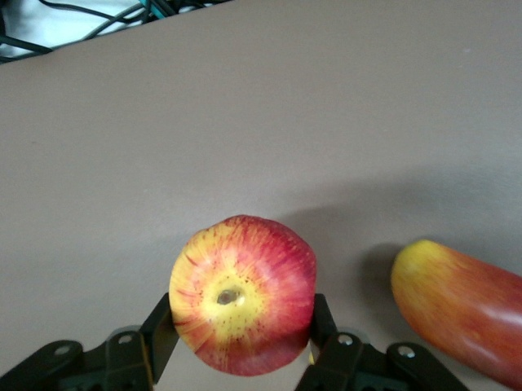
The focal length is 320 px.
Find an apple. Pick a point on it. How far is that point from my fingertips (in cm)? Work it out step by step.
Where the fingertips would meet: at (243, 318), depth ~ 16.4 cm
Apple: at (241, 289), depth ~ 12.7 cm
Forward = object depth - fingertip depth = 12.7 - 16.4 = -3.7 cm
Right of the fingertips ~ 0.2 cm
Down from the fingertips ~ -2.6 cm
Straight-line distance = sqrt(forward**2 + right**2 + down**2) = sqrt((-3.7)**2 + 0.2**2 + (-2.6)**2) = 4.5 cm
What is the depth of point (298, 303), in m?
0.128
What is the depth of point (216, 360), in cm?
12.9
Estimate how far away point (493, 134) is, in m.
0.232
